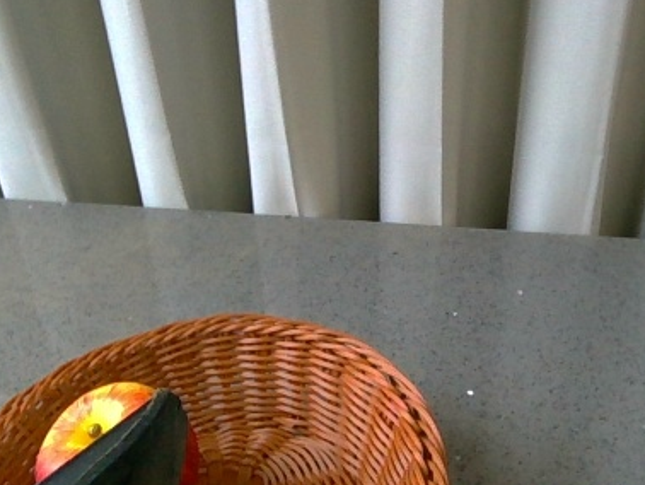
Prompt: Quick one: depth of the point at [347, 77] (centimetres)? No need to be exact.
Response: 64 cm

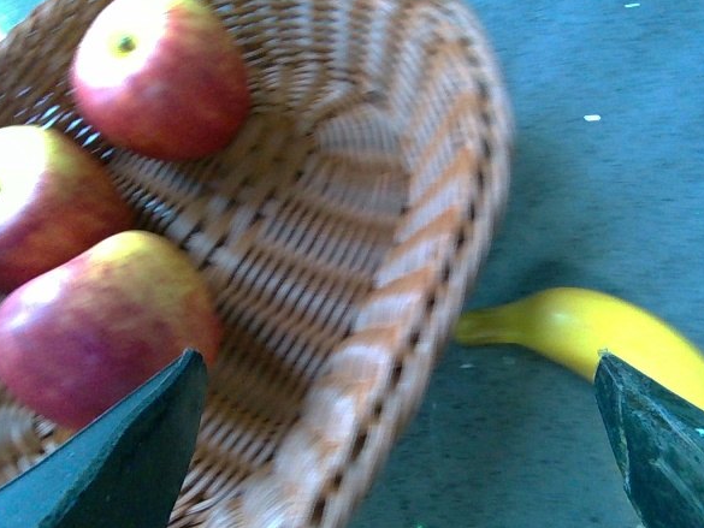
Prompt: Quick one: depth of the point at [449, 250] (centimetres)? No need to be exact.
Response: 17 cm

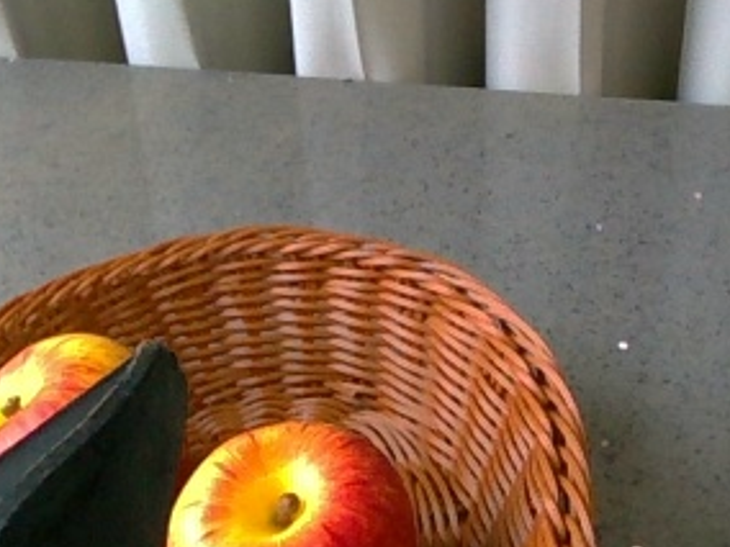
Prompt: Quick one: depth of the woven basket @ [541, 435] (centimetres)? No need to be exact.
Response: 33 cm

